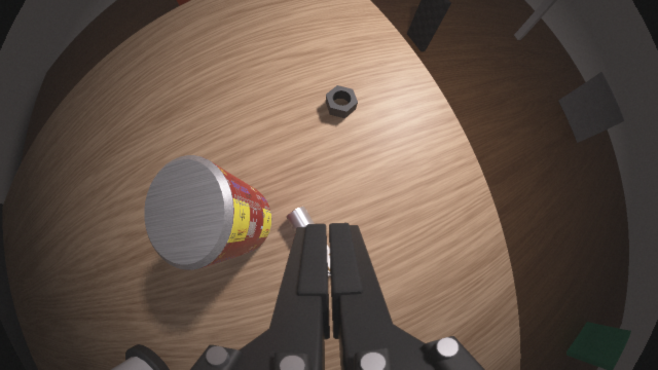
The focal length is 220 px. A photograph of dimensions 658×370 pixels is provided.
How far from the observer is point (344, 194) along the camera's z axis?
0.755 feet

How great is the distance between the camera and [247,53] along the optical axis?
0.263m

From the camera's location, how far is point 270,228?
0.725ft

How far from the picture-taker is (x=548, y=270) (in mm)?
939

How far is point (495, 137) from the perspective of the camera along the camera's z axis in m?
1.095

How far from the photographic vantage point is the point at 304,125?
24.3cm

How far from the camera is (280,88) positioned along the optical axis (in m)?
0.252

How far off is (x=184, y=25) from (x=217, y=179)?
0.404m

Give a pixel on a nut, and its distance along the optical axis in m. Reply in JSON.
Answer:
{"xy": [344, 96], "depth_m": 0.245}

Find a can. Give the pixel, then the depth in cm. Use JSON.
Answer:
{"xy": [204, 214], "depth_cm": 11.4}

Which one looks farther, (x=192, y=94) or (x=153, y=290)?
(x=192, y=94)

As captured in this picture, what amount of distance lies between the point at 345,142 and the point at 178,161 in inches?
6.75

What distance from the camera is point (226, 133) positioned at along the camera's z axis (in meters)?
0.239

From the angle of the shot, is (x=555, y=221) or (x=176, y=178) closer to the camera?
(x=176, y=178)

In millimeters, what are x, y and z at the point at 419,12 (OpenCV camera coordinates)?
(557, -1055, 984)

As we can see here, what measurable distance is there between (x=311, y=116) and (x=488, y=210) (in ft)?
0.831

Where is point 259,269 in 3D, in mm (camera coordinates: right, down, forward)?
(-73, 89, 212)

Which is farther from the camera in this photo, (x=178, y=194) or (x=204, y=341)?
(x=204, y=341)

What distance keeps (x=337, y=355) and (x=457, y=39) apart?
1.952m
